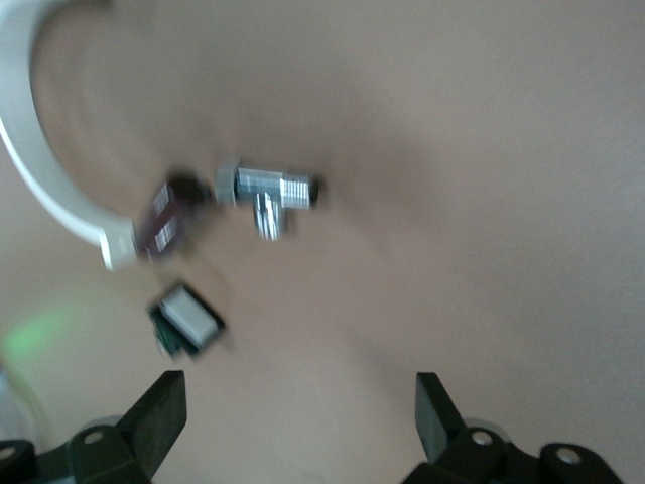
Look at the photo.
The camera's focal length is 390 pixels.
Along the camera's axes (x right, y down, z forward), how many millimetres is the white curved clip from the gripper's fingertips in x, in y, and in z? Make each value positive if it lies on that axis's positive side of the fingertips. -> (-162, -80, 123)
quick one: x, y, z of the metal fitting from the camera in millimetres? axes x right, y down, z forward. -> (-28, -29, 213)
